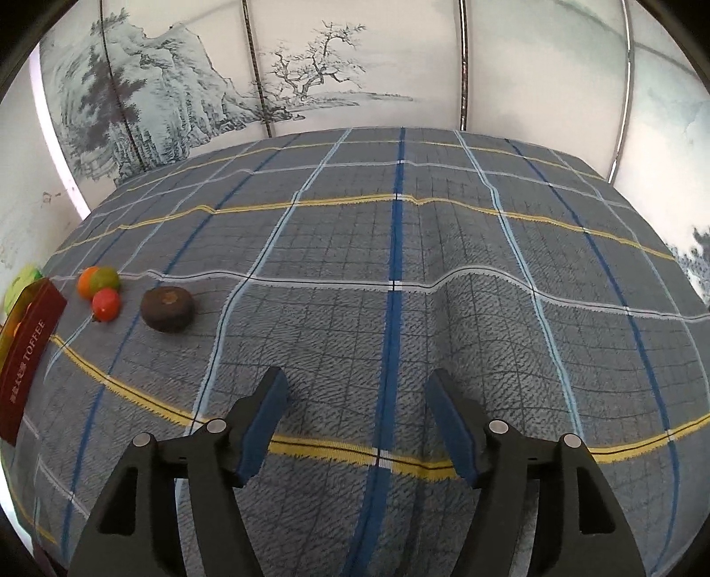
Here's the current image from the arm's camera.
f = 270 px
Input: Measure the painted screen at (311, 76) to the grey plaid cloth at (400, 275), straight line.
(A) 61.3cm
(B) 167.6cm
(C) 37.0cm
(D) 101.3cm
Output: A
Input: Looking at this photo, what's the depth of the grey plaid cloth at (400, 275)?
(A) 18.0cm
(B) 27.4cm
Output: A
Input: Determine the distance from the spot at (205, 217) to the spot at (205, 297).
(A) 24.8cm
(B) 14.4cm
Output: B
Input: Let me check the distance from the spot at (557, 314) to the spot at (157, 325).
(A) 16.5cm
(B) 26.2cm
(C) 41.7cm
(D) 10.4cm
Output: B
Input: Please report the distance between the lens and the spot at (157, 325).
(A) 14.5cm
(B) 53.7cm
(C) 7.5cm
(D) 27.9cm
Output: A
